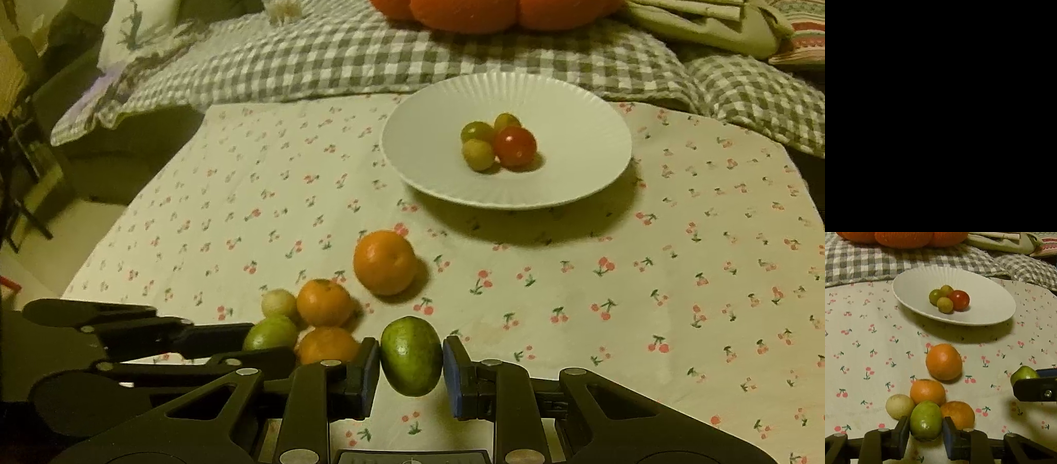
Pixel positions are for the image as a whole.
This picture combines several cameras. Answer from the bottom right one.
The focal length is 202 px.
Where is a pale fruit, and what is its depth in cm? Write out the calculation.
Pixel: (899, 406)
Opposite edges: (893, 418), (905, 394)
Span in pixels = sqrt((905 - 893)^2 + (418 - 394)^2) = 27 px
True span: about 2.5 cm
Distance = focal length * true span / span in pixels = 202 * 2.5 / 27 = 18.7 cm
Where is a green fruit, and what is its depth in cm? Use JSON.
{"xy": [926, 421], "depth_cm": 14.7}
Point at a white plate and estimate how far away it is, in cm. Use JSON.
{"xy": [993, 308], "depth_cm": 32.5}
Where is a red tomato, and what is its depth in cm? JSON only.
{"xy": [960, 300], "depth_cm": 31.9}
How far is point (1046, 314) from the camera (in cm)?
38.3
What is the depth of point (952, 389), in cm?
23.0
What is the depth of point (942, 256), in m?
0.426
